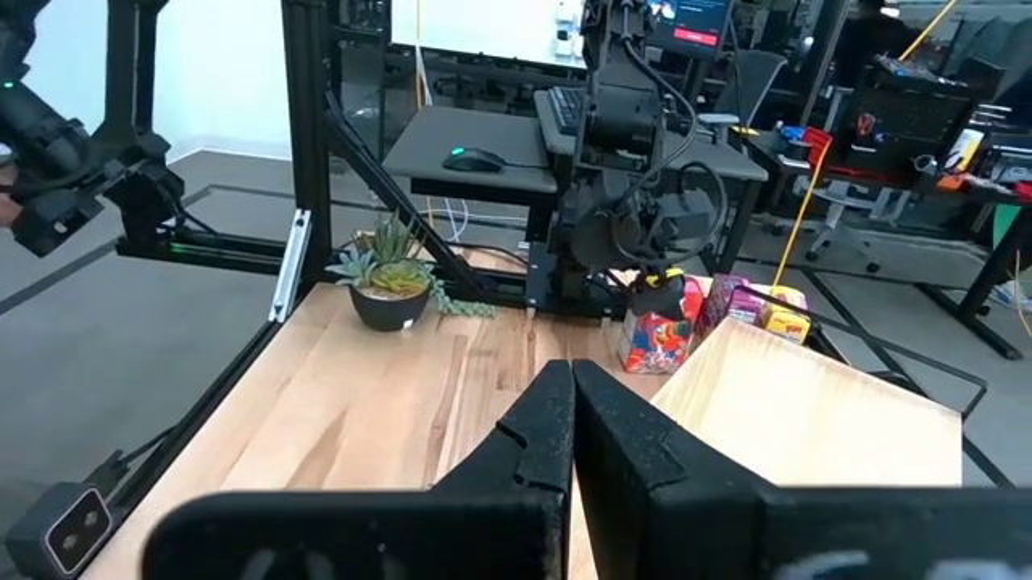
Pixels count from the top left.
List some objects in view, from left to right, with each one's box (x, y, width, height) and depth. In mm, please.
1. wooden board: [82, 285, 587, 295], 548 mm
2. potted succulent plant: [327, 216, 170, 116], 637 mm
3. black computer mouse: [442, 147, 64, 25], 1101 mm
4. wooden board: [569, 321, 394, 259], 396 mm
5. office chair: [698, 50, 89, 93], 3238 mm
6. yellow snack box: [759, 287, 52, 58], 601 mm

